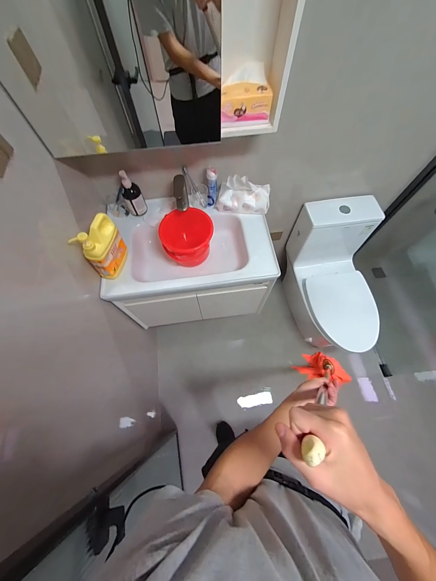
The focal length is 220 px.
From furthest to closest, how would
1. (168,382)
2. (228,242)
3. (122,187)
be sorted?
1. (168,382)
2. (228,242)
3. (122,187)

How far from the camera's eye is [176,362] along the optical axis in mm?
1557

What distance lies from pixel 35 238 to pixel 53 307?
0.592 ft

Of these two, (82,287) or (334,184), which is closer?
(82,287)

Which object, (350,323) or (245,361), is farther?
(245,361)

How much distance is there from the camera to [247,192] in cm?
92.3

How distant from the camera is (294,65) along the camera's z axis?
40.97 inches

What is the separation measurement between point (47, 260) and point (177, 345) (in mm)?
1084

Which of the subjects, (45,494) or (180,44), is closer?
(45,494)

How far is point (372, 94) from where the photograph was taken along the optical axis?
97.7cm

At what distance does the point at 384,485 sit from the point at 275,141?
1.430m

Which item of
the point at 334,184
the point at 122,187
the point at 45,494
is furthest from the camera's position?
the point at 334,184

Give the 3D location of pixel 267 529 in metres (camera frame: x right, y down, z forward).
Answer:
(0.061, 0.295, 0.277)

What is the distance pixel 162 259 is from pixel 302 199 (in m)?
0.898

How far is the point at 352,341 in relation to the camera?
123.9cm

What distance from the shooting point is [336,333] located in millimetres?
1300

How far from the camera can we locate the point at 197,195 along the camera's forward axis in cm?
97.9

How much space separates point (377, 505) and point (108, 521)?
0.556 m

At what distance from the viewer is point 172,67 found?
119.8 centimetres

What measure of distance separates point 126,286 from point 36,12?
106.9 cm

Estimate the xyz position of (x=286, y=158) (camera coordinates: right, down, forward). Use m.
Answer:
(0.386, -0.738, 1.260)

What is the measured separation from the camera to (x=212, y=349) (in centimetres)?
163.8

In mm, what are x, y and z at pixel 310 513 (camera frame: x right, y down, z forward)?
(139, 335, 337)
